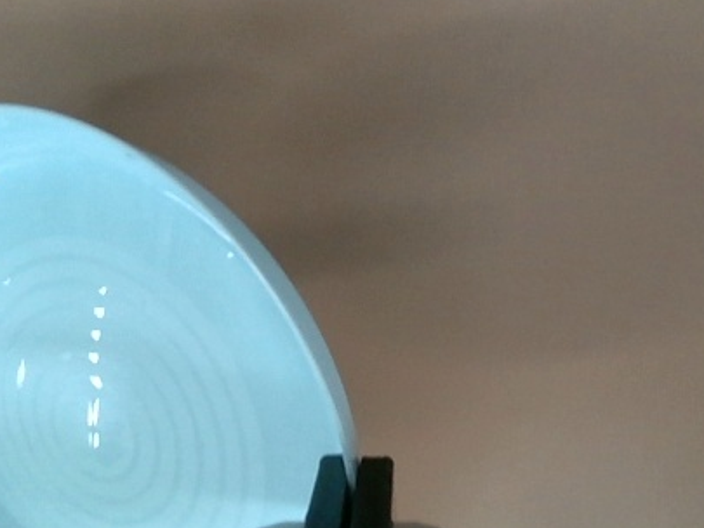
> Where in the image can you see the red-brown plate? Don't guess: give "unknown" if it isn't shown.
unknown
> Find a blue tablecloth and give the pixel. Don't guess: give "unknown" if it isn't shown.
unknown
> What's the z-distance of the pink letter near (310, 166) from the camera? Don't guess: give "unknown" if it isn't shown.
unknown
> Which is at less depth: the plate near (86, 384) or pixel (623, 198)? Don't guess: give "unknown" if it isn't shown.
The plate near (86, 384).
